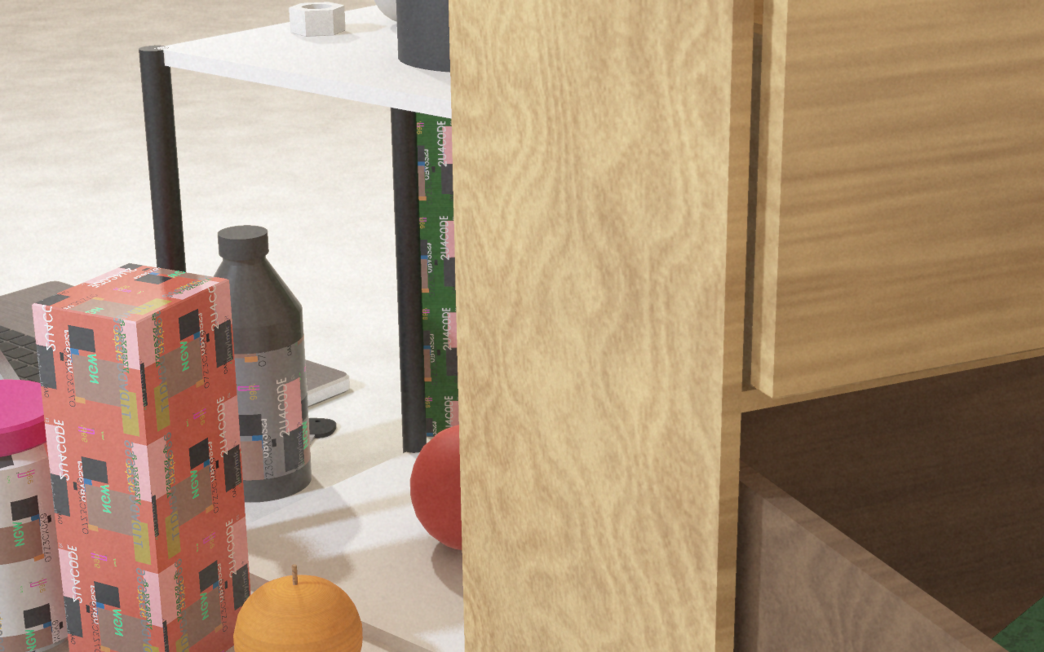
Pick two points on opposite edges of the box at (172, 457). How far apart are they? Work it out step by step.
True size ≈ 9.4 cm
Opposite edges: (49, 466), (241, 453)
Size in pixels = √((241 − 49)² + (466 − 453)²) = 192 px
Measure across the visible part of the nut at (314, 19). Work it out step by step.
True size ≈ 2.9 cm
Opposite edges: (289, 20), (344, 18)
Size in pixels = √((344 − 289)² + (20 − 18)²) = 55 px
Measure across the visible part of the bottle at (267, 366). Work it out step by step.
True size ≈ 16.9 cm
Opposite edges: (248, 225), (286, 496)
Size in pixels = √((286 − 248)² + (496 − 225)²) = 274 px
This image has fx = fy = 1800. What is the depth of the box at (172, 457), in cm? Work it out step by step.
Depth = focal length × true size ÷ size in pixels = 1800 × 9.4 ÷ 192 = 88.1 cm
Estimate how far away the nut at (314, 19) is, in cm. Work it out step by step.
Depth = focal length × true size ÷ size in pixels = 1800 × 2.9 ÷ 55 = 94.9 cm
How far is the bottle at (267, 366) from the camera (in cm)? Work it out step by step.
Depth = focal length × true size ÷ size in pixels = 1800 × 16.9 ÷ 274 = 111.0 cm
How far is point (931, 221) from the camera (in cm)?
51.5
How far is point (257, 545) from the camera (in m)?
1.029
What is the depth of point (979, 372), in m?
0.641
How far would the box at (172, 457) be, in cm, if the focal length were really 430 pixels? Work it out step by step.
Depth = focal length × true size ÷ size in pixels = 430 × 9.4 ÷ 192 = 21.1 cm
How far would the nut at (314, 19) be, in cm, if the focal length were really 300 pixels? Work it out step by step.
Depth = focal length × true size ÷ size in pixels = 300 × 2.9 ÷ 55 = 15.8 cm
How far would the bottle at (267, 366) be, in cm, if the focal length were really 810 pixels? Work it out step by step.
Depth = focal length × true size ÷ size in pixels = 810 × 16.9 ÷ 274 = 50.0 cm
